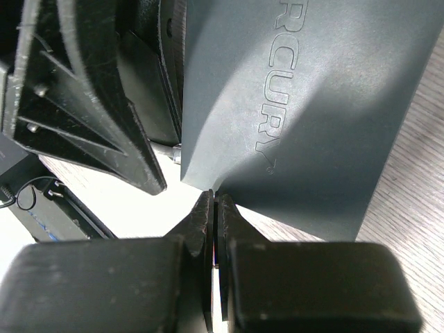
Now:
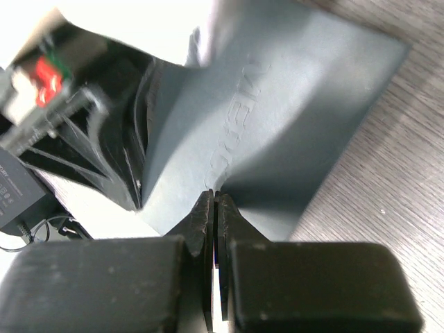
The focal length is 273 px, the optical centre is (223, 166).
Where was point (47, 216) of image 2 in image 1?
[31, 178]
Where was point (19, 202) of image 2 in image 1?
[2, 163]
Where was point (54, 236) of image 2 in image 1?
[41, 201]
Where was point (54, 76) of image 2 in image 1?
out of view
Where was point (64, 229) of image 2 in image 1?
[49, 192]
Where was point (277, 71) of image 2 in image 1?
out of view
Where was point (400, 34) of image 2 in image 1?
out of view
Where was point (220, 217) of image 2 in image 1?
on the gripper
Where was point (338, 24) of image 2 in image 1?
out of view
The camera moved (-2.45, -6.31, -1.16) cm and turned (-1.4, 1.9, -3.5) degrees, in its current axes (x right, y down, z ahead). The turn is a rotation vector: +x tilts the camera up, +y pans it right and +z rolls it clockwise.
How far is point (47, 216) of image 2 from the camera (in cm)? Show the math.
Same point in image 1: (31, 178)
Lens distortion: small
With the camera's turn undone = (31, 178) rotated by (1.4, -1.9, 3.5) degrees = (17, 159)
Parallax in y = 159 − 216 = -57 px
Pixels from centre = 159 − 166 = -7 px
Depth = (focal length × move down − pixels from centre × move ahead) ÷ parallax = (273 × (-6.31) − (-7) × (-1.16)) ÷ (-57) = (-1722.63 − 8.12) ÷ (-57) = -1730.75 ÷ (-57) = 30.4 cm
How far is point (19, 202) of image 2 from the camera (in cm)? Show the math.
Same point in image 1: (2, 163)
Lens distortion: small
With the camera's turn undone = (2, 163) rotated by (1.4, -1.9, 3.5) degrees = (-13, 142)
Parallax in y = 142 − 202 = -60 px
Pixels from centre = 142 − 166 = -24 px
Depth = (focal length × move down − pixels from centre × move ahead) ÷ parallax = (273 × (-6.31) − (-24) × (-1.16)) ÷ (-60) = (-1722.63 − 27.84) ÷ (-60) = -1750.47 ÷ (-60) = 29.2 cm
